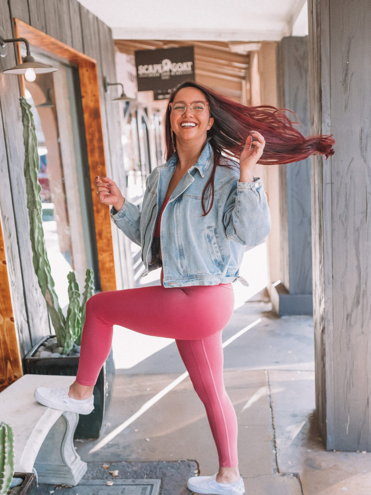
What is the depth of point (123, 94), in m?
5.219
